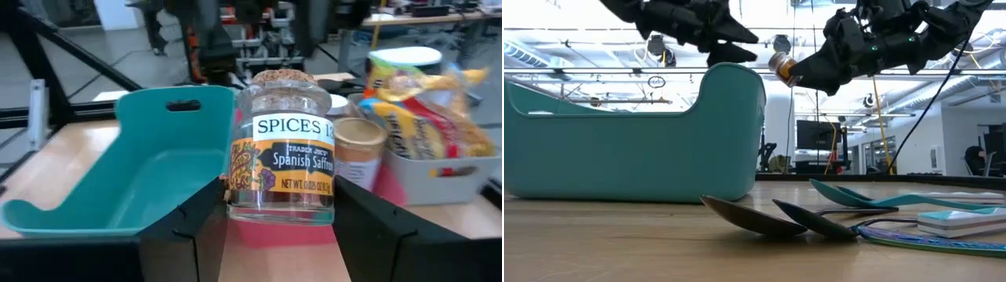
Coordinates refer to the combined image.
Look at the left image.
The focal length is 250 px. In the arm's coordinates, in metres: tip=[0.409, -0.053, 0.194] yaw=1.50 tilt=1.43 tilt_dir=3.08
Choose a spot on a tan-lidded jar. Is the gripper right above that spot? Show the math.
Tan-lidded jar: pixel (356, 149)
Where the gripper would land: (277, 184)
Error right in the picture ≈ 0.098 m
Error up in the picture ≈ 0.147 m
Picture right, in the arm's axes = (cos(yaw), sin(yaw)) = (cos(1.50), sin(1.50)) = (0.071, 0.997)
Picture up, in the arm's axes = (-sin(yaw), cos(yaw)) = (-0.997, 0.071)
Move = error right × picture right + error up × picture up = 0.098 × (0.071, 0.997) + 0.147 × (-0.997, 0.071) = (-0.140, 0.108) m
New position = tip + move = (0.409, -0.053) + (-0.140, 0.108) = (0.269, 0.055) m
Distance to move = √((-0.140)² + 0.108²) = 0.177 m
Lined up (within 0.02 m)? 0.177 ≥ 0.02, so no
